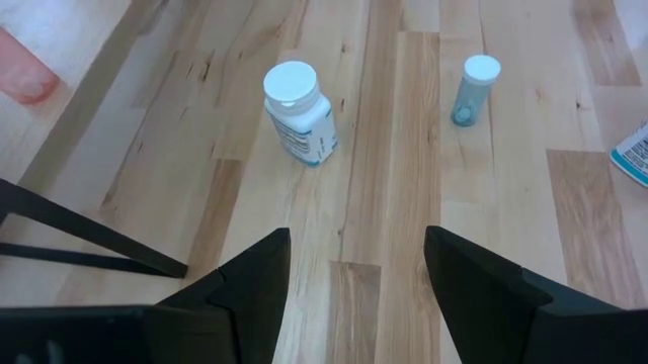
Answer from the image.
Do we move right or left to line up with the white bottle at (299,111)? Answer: I'd say left.
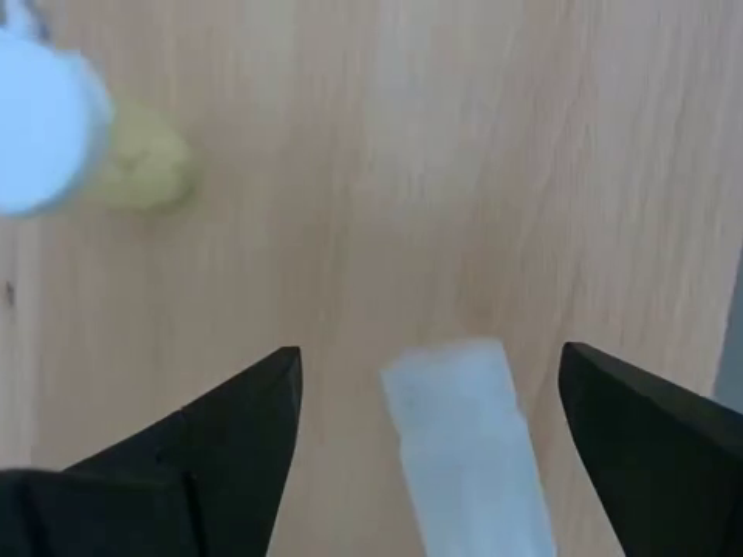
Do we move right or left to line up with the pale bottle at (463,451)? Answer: I'd say right.
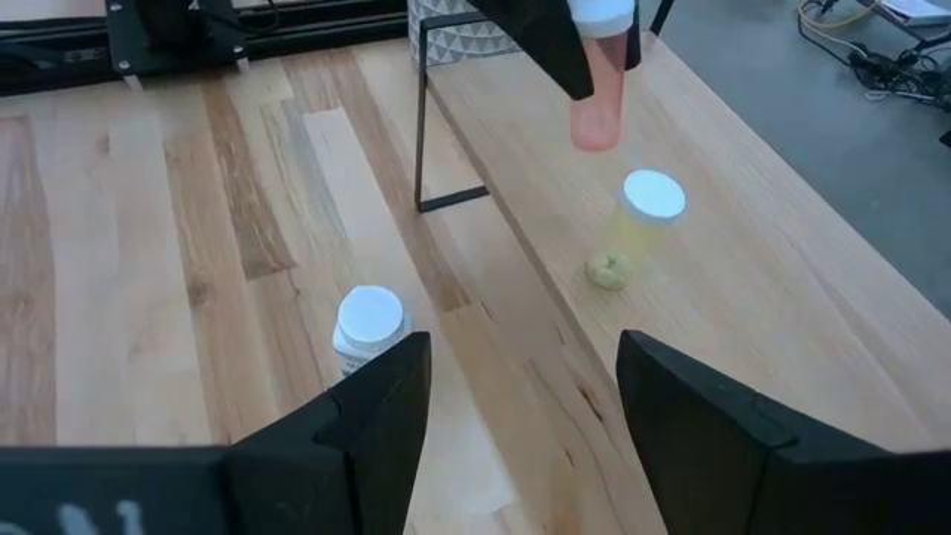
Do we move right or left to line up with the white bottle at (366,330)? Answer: I'd say left.
